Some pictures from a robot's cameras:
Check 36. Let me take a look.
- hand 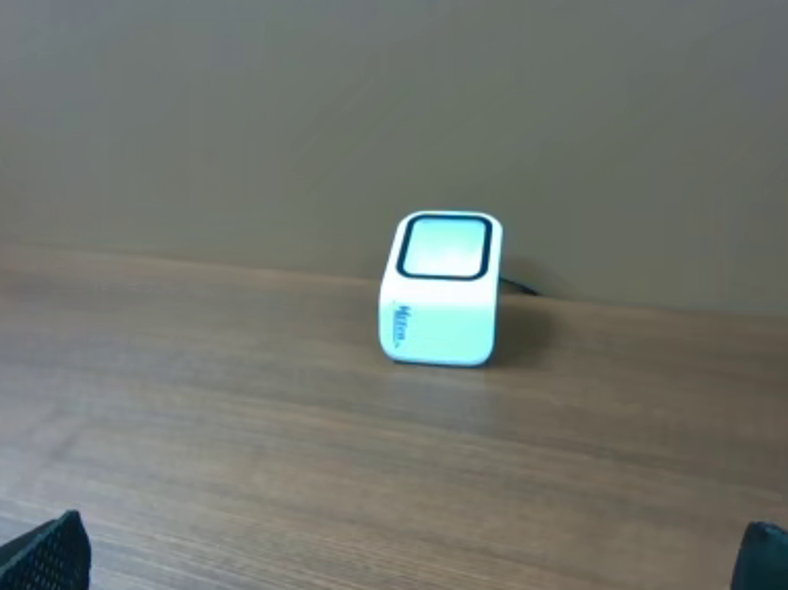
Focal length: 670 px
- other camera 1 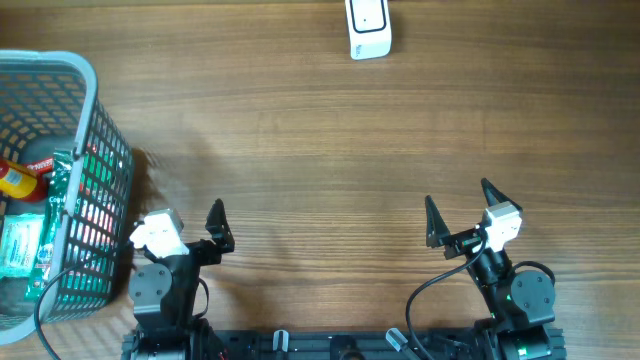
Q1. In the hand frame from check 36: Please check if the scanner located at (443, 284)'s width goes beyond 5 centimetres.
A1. yes

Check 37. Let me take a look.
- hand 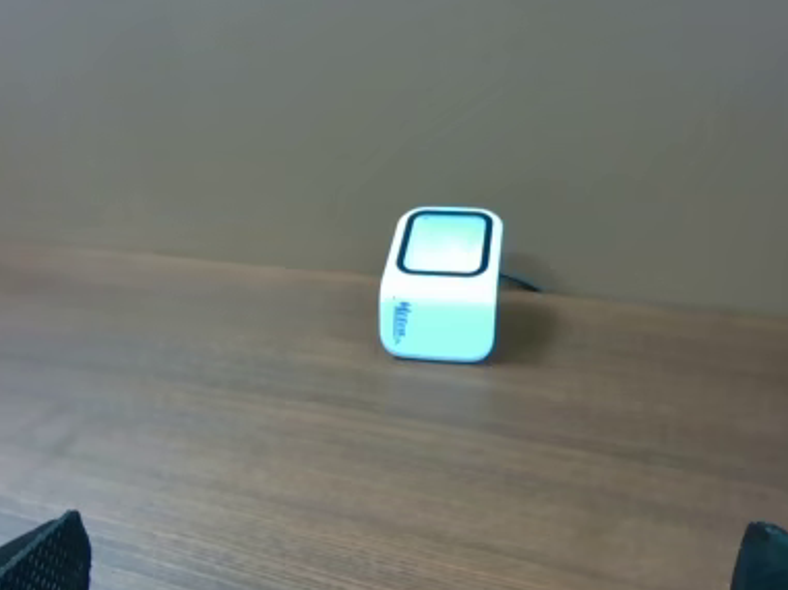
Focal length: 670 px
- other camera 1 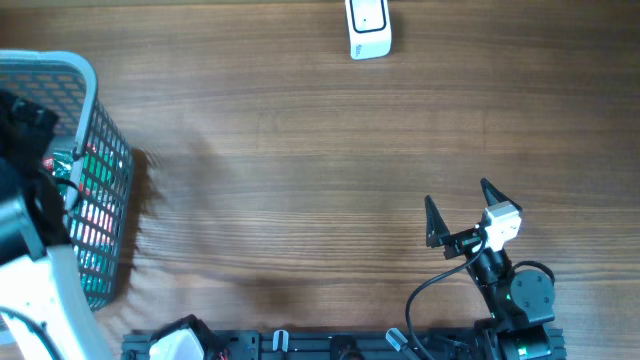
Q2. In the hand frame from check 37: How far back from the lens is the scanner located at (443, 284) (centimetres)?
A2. 51.2 centimetres.

